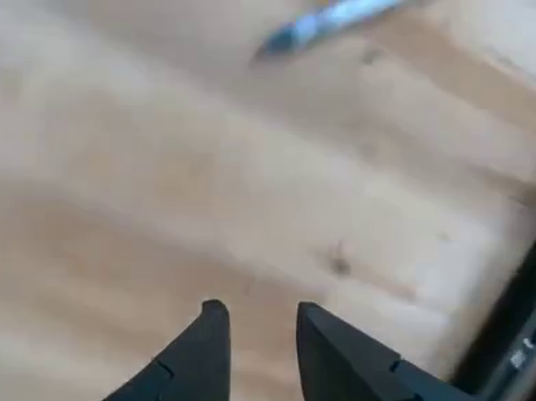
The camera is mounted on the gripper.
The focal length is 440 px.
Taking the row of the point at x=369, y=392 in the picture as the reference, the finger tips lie above it.
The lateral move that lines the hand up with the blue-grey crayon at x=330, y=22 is 28 millimeters to the right.
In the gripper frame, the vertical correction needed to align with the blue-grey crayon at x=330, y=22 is 76 millimeters up.
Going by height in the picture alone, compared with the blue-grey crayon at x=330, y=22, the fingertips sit lower.
